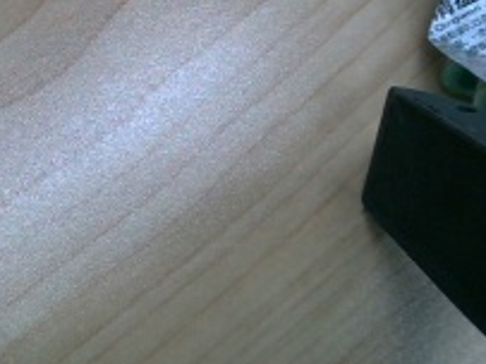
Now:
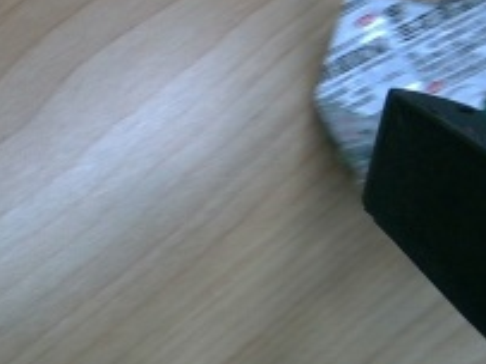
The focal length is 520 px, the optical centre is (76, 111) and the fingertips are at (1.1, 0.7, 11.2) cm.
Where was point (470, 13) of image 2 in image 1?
out of view
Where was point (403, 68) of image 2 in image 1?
out of view
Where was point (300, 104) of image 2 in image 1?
[407, 45]
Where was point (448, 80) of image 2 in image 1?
out of view
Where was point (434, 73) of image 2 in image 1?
out of view
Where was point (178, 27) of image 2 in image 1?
out of view
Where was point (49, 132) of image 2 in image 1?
[97, 78]
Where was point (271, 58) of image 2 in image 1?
out of view
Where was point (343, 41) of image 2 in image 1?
out of view
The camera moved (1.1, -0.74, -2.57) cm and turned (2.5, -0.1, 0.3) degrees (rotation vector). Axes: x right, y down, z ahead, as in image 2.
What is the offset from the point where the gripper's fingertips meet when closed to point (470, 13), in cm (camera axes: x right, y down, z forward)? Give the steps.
In image 1: out of view, so can't triangulate
Depth ≈ 12.4 cm
Right of the camera = (x - centre x) · depth / focal length = (470 - 76) · 12.4 / 520 = 9.4 cm
Down from the camera = (y - centre y) · depth / focal length = (13 - 111) · 12.4 / 520 = -2.3 cm
From the fingertips = (right, down, depth) - fingertips = (9.4, -2.3, 12.4) - (1.1, 0.7, 11.2) = (8.3, -3.0, 1.2) cm
Between the fingers? no
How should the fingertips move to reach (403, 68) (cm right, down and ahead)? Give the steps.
In image 1: out of view, so can't triangulate
Depth ≈ 12.8 cm
Right of the camera = (x - centre x) · depth / focal length = (403 - 76) · 12.8 / 520 = 8.0 cm
Down from the camera = (y - centre y) · depth / focal length = (68 - 111) · 12.8 / 520 = -1.1 cm
From the fingertips = (right, down, depth) - fingertips = (8.0, -1.1, 12.8) - (1.1, 0.7, 11.2) = (6.9, -1.8, 1.6) cm
Between the fingers? no
